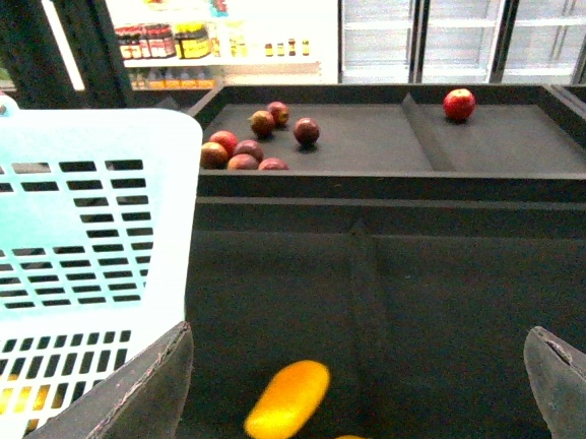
- the mango located at (287, 399) position wrt fingertips: left: 51 mm, down: 309 mm, forward: 235 mm
- the basket located at (91, 254) lateral side: left
- axial distance tip to the basket located at (91, 254): 214 mm
